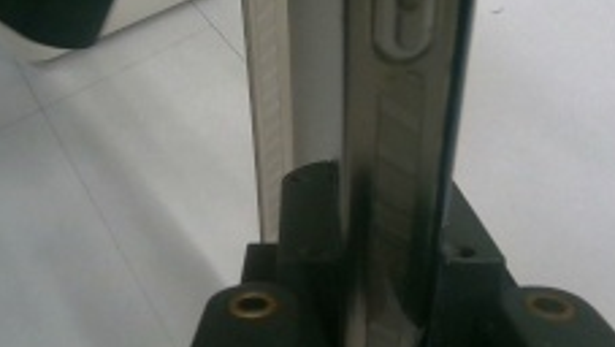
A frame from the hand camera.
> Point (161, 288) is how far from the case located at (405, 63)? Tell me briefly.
~0.185 meters
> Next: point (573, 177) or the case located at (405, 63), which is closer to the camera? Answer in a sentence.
The case located at (405, 63) is closer to the camera.
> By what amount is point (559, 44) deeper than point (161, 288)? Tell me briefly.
Looks like 0.058 meters.
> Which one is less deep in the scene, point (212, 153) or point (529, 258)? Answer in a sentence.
The closer one is point (529, 258).
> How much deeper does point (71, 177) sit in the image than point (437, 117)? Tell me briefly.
0.194 meters behind.
